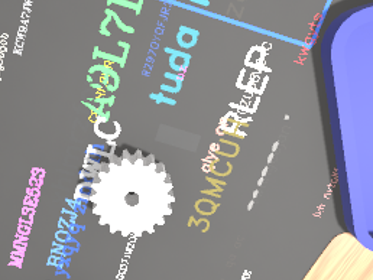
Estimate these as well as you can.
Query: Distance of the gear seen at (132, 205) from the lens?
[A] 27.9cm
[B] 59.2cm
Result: A
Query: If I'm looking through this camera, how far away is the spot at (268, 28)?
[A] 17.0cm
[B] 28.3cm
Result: B
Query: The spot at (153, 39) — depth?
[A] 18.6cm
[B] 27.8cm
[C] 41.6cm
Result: B
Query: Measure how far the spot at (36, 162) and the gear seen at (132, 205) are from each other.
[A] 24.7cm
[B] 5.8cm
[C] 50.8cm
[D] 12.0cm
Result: B
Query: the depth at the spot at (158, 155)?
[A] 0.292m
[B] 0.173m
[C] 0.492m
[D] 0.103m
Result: A
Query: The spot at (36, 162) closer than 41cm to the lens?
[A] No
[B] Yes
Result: B
